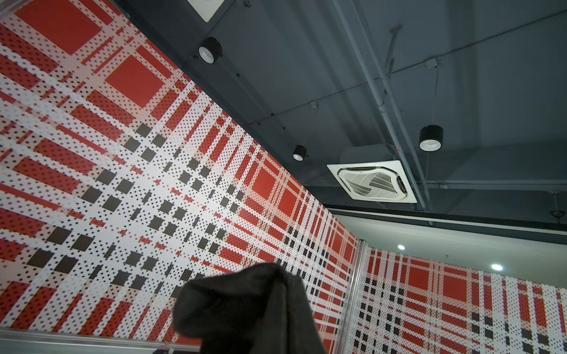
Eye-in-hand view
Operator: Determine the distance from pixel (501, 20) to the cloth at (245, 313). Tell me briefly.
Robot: Looks like 2.630 m.
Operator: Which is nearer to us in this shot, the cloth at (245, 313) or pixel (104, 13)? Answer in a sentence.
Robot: The nearer one is the cloth at (245, 313).
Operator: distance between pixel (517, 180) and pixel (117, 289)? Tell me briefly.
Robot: ~3.394 m
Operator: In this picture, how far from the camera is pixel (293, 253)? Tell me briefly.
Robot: Maybe 0.678 m.
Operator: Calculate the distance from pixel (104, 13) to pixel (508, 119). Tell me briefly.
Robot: 3.288 m
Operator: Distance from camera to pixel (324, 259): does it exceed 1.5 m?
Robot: Nope.
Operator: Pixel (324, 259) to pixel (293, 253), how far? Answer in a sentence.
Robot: The distance is about 0.189 m.
